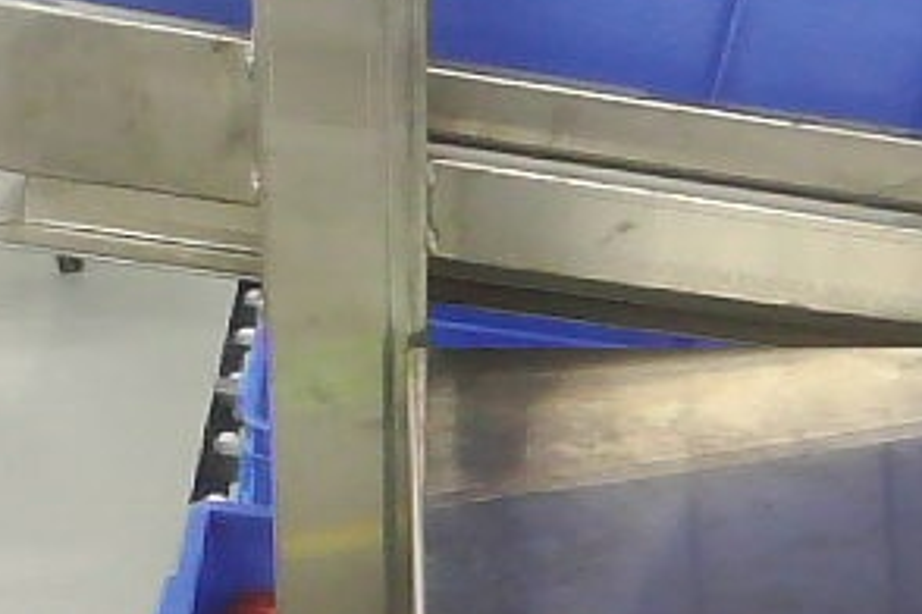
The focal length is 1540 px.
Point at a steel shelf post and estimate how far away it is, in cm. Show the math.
Location: (340, 176)
Endpoints: (261, 172), (428, 172)
Apparent span = 428 - 261 = 167 px
True span ~ 6.4 cm
Depth = focal length * true span / apparent span = 1540 * 6.4 / 167 = 59.0 cm
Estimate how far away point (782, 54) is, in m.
0.691
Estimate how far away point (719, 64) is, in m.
0.690
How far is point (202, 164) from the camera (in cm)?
64.7
